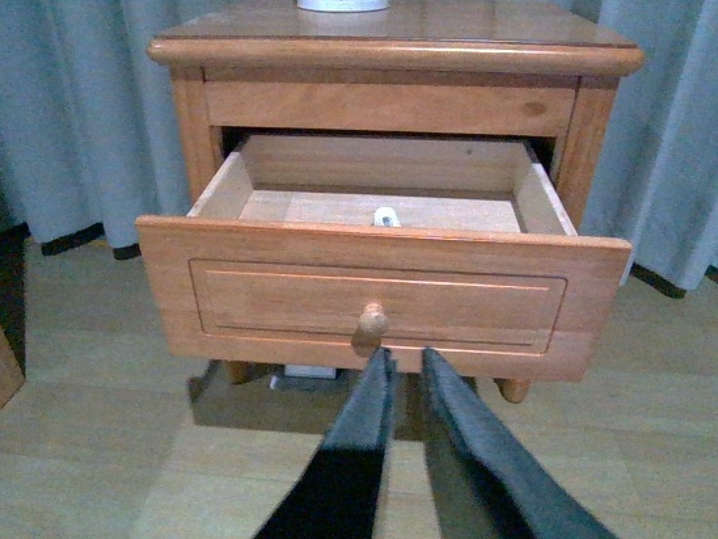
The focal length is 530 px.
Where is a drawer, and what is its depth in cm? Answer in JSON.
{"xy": [278, 270], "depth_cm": 41.5}
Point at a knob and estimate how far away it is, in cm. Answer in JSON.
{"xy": [374, 321], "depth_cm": 41.4}
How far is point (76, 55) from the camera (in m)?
0.84
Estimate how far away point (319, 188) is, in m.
0.67
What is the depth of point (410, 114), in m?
0.54
